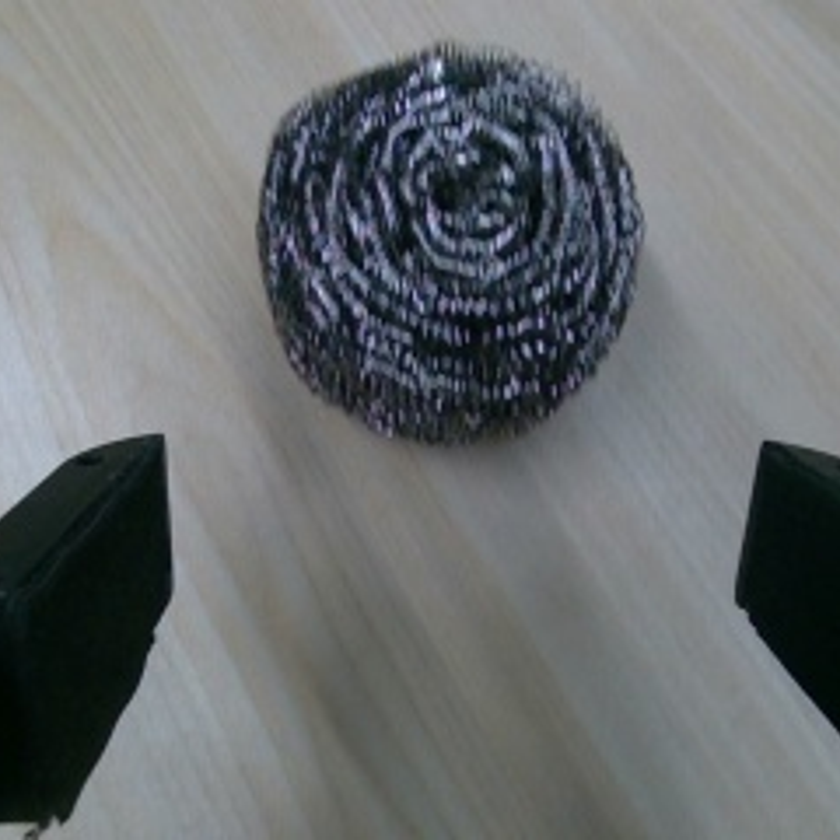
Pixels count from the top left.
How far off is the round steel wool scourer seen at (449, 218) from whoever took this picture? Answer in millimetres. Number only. 109
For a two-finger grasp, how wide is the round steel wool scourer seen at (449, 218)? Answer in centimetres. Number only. 5.7
